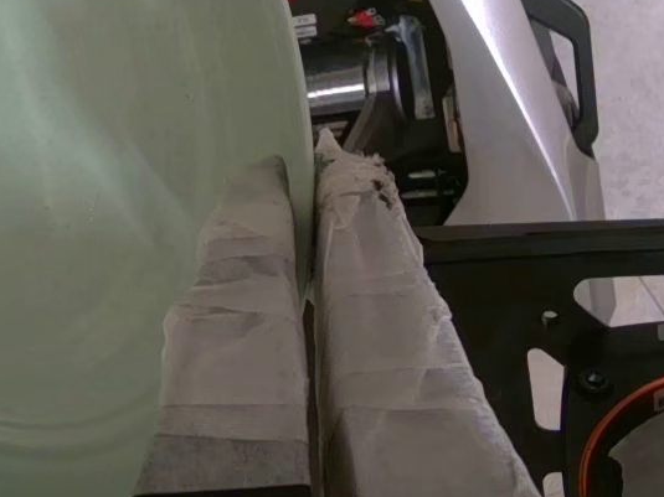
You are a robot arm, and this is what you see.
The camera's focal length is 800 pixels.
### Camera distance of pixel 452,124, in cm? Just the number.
93.2

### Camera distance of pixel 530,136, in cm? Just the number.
85.6

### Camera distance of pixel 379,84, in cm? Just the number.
93.9

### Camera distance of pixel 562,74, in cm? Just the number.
88.7

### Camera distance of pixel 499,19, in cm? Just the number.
83.9

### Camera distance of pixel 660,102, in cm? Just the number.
107.3

